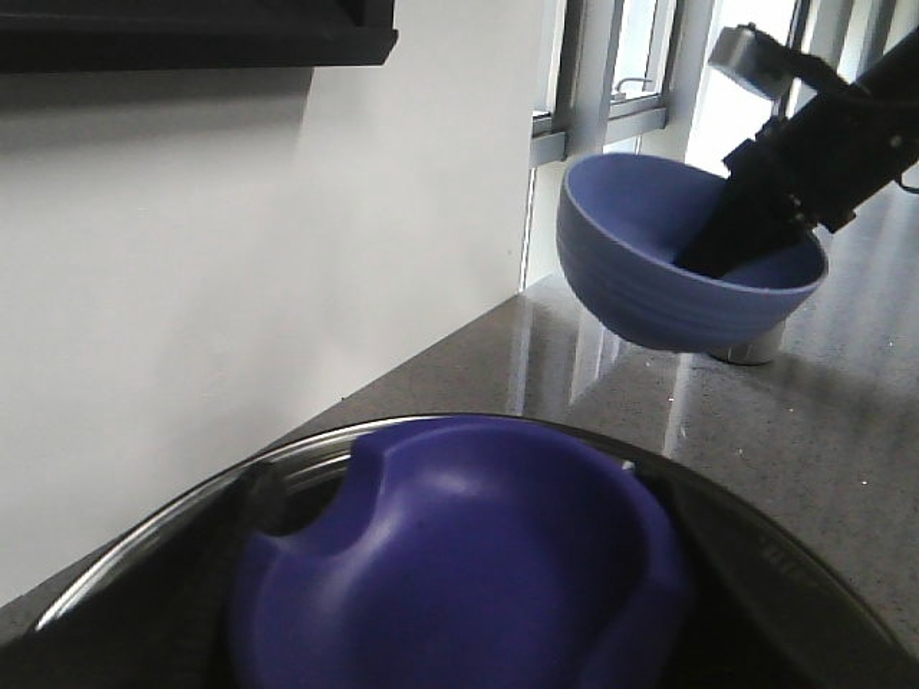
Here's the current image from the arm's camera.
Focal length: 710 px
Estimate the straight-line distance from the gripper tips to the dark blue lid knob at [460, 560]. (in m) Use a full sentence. The separation between the fingertips and the dark blue lid knob at [460, 560] measures 0.02 m.
